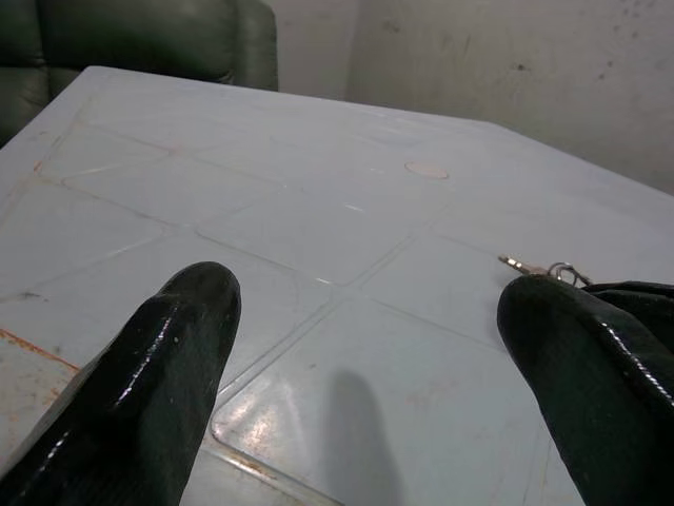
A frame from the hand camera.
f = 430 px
<question>From the camera's point of view, is the surface at column 320, row 251 more than 200 mm away? Yes or no?</question>
<answer>yes</answer>
<question>From where the camera sits, does the surface at column 224, row 446 lie nearer than the surface at column 610, row 128? Yes or no?</question>
<answer>yes</answer>
<question>Report the depth value at the surface at column 562, row 42.</question>
<answer>874 mm</answer>
<question>what is distance of the surface at column 402, row 391 to the camera</question>
<answer>177 mm</answer>
<question>Camera-wise, the surface at column 620, row 377 or the surface at column 477, row 441, which is closer?</question>
<answer>the surface at column 620, row 377</answer>
<question>In three-dimensional space, how far apart are the surface at column 402, row 391 and the surface at column 562, row 42?</question>
<answer>956 mm</answer>
